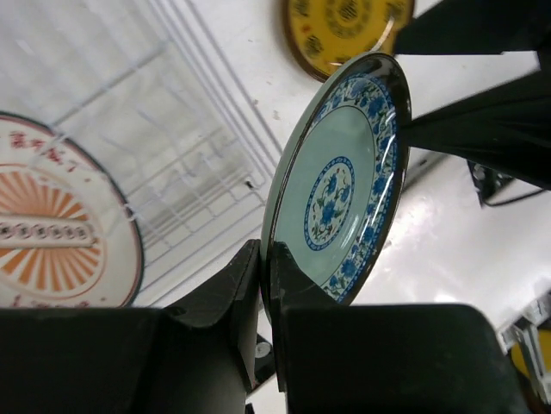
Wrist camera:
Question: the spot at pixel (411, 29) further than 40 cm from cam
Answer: Nope

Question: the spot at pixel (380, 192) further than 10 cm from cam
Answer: Yep

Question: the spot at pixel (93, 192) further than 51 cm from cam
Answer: Nope

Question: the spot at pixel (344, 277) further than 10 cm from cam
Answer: Yep

